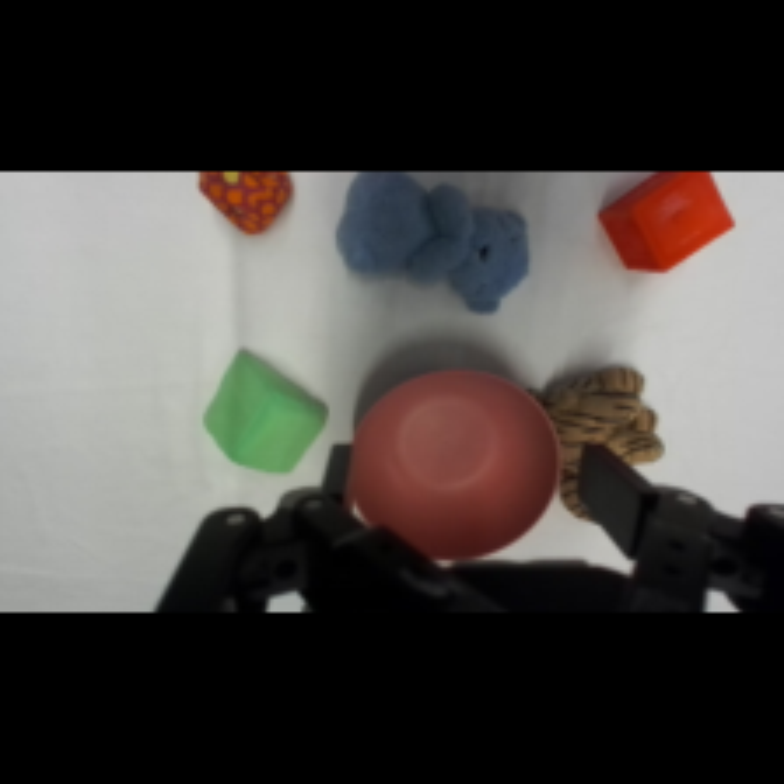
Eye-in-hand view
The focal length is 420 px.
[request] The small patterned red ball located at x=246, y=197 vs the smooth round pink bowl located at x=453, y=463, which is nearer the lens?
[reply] The small patterned red ball.
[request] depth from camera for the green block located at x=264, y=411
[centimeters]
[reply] Roughly 35.2 cm.
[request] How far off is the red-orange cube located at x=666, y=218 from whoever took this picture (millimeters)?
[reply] Roughly 304 mm.
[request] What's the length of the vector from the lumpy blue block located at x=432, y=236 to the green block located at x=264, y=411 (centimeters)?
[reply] Roughly 19.2 cm.
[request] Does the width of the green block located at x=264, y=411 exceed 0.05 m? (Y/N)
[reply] Y.
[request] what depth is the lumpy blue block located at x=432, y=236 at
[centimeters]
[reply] Roughly 30.5 cm.
